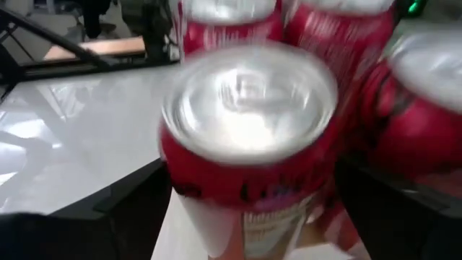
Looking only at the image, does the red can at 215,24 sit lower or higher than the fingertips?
Higher
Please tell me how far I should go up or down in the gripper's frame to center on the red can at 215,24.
Up: 6.4 centimetres
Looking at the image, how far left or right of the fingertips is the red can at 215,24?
Left: 1.9 centimetres
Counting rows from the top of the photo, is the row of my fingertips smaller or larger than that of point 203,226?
Smaller
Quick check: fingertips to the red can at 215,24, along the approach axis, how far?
4.1 centimetres
